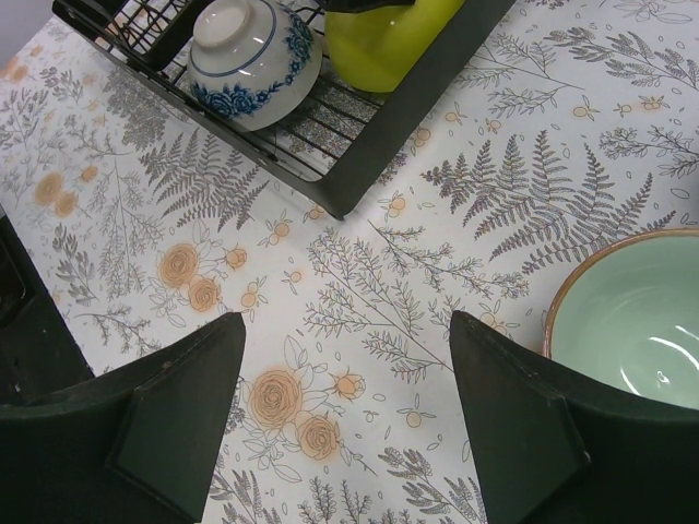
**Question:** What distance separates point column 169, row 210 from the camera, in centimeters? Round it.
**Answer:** around 39 centimeters

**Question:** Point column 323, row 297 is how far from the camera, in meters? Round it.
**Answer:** around 0.31 meters

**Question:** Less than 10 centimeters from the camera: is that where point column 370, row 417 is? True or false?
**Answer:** false

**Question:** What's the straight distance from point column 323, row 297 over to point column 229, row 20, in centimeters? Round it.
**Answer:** around 22 centimeters

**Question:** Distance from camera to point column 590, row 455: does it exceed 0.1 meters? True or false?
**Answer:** false

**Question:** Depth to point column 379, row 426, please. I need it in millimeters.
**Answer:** around 269 millimeters

